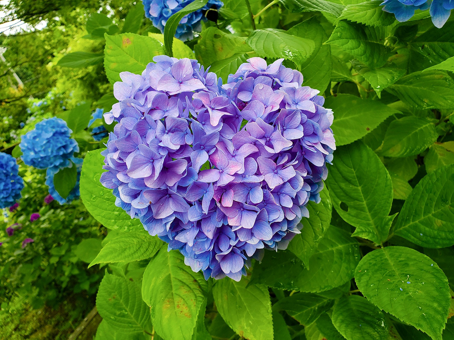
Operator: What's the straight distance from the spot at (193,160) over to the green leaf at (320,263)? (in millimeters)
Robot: About 166 millimeters, straight-line.
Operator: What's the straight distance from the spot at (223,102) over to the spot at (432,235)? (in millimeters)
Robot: About 226 millimeters, straight-line.
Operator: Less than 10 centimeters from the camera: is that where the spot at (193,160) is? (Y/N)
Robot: N
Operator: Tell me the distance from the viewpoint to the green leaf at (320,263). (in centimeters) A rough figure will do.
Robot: Roughly 35 centimeters from the viewpoint.
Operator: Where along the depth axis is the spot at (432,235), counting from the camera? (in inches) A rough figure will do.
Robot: Looks like 13 inches.
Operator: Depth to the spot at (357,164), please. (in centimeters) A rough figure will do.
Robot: The spot at (357,164) sits about 36 centimeters away.
